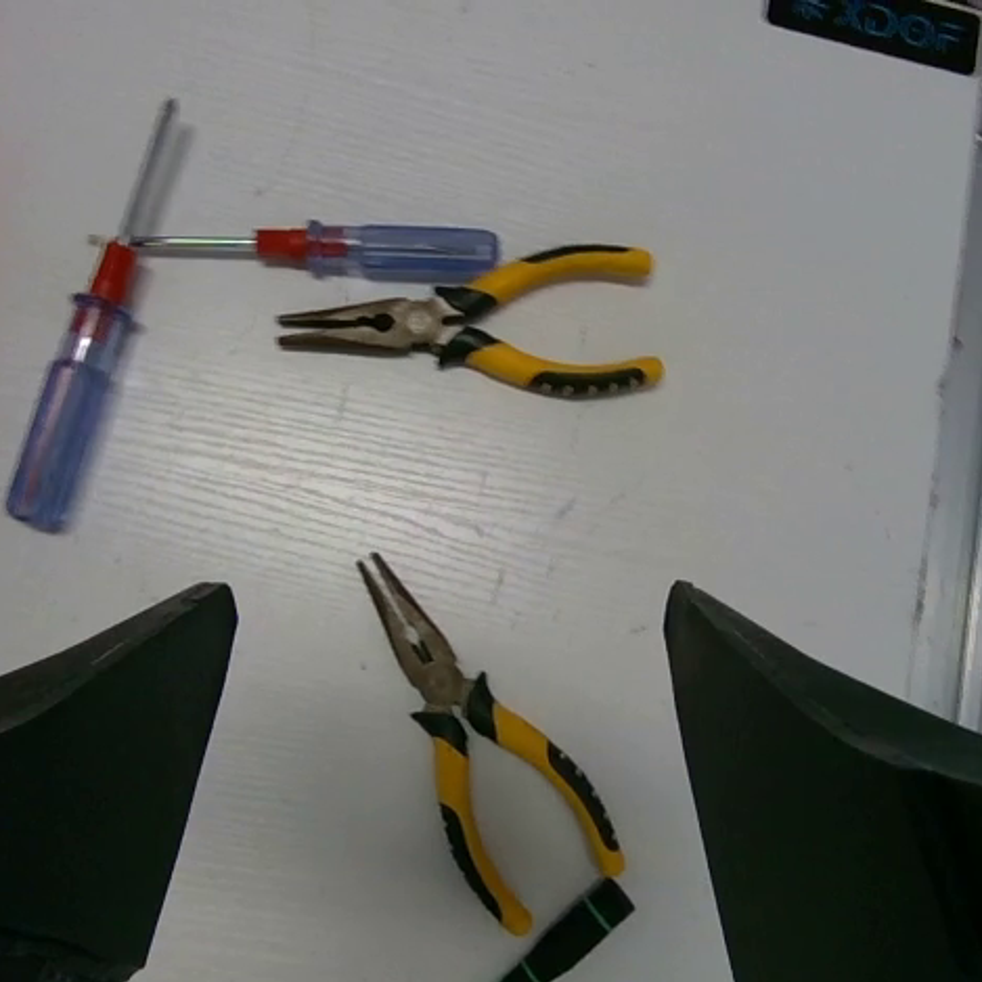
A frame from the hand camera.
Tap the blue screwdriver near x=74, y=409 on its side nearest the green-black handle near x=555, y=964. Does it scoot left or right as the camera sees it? Left.
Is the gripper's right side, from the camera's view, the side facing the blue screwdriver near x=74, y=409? No.
